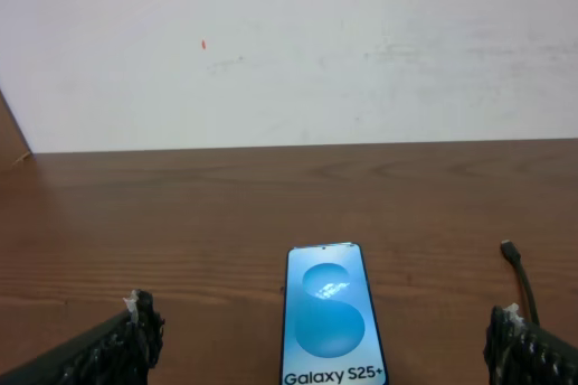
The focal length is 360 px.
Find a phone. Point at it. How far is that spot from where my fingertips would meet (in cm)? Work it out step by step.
Where the fingertips would meet: at (322, 330), depth ~ 9.5 cm
Phone: at (334, 368), depth ~ 25.5 cm
Ahead = object depth - fingertip depth = 25.5 - 9.5 = 16.0 cm
Right of the fingertips ~ 0.7 cm
Down from the fingertips ~ 8.3 cm
Total distance = sqrt(ahead**2 + right**2 + down**2) = sqrt(16.0**2 + 0.7**2 + 8.3**2) = 18.0 cm
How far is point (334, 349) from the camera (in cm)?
26.8
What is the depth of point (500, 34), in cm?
52.6
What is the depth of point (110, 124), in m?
0.622
